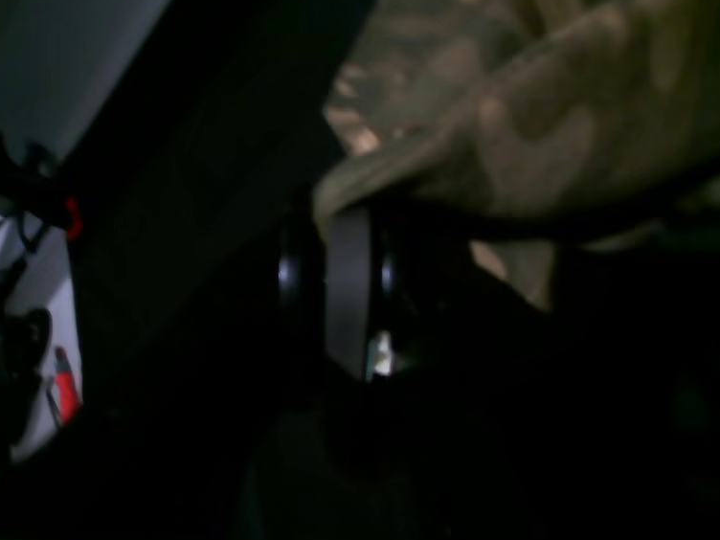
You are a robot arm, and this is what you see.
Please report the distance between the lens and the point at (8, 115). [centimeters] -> 60.8
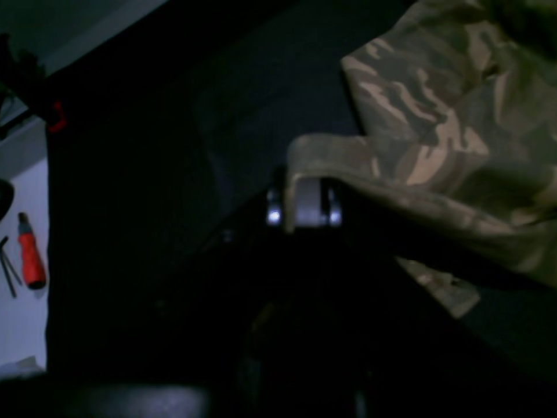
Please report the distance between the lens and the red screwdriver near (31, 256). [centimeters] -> 39.0
